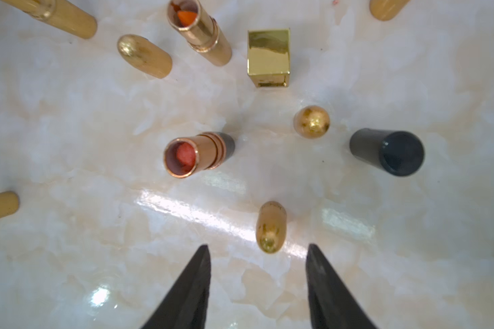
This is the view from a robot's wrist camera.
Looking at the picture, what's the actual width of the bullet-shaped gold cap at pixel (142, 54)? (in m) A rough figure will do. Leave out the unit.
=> 0.02
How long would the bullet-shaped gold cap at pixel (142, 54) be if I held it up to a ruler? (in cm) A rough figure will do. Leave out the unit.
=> 4
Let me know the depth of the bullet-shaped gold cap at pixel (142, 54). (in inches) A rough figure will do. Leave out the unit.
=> 5
